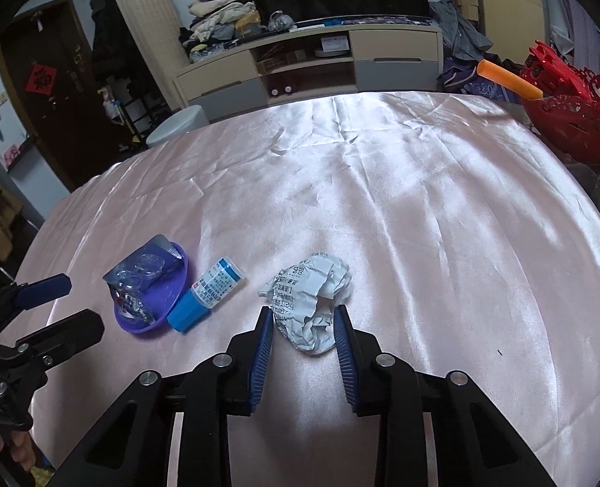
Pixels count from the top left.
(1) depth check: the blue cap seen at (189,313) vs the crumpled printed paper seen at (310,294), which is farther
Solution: the blue cap
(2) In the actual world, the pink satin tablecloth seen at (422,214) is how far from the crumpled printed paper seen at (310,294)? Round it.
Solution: 10 centimeters
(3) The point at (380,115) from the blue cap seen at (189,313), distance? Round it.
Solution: 28 centimeters
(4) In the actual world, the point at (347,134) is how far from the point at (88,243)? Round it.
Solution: 36 centimeters
